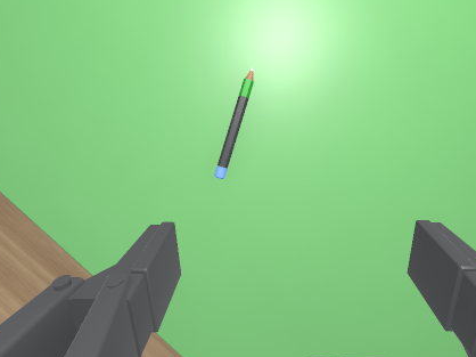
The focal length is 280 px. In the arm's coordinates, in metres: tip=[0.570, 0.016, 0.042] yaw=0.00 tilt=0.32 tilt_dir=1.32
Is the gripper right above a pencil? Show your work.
Pencil: at (235, 126)
Going straight down, the gripper lands at: (269, 199)
Error right in the picture: about -0.027 m
Error up in the picture: about 0.061 m
Picture right, in the arm's axes = (cos(yaw), sin(yaw)) = (cos(0.00), sin(0.00)) = (1.000, 0.000)
Picture up, in the arm's axes = (-sin(yaw), cos(yaw)) = (0.000, 1.000)
Move = error right * picture right + error up * picture up = -0.027 * (1.000, 0.000) + 0.061 * (0.000, 1.000) = (-0.027, 0.061) m
New position = tip + move = (0.570, 0.016) + (-0.027, 0.061) = (0.543, 0.077) m
Distance to move = sqrt((-0.027)^2 + 0.061^2) = 0.067 m
Lined up (within 0.02 m)? 0.067 >= 0.02, so no
